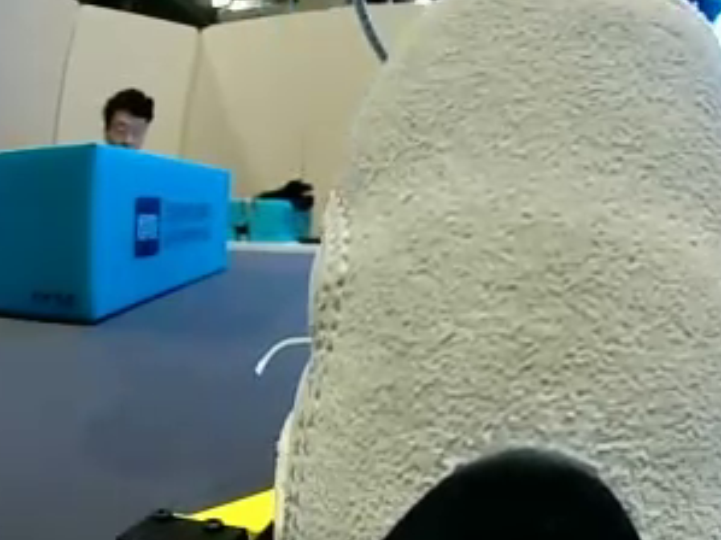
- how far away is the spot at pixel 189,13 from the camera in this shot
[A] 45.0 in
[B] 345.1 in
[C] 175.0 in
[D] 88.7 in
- C
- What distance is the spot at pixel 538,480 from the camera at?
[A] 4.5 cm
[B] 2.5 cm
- A
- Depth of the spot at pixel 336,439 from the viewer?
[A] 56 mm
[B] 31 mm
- A
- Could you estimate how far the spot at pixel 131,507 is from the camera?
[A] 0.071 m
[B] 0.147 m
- B
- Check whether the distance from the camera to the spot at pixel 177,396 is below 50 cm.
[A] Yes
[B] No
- A
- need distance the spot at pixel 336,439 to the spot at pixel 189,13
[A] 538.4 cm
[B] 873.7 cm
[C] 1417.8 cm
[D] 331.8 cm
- A
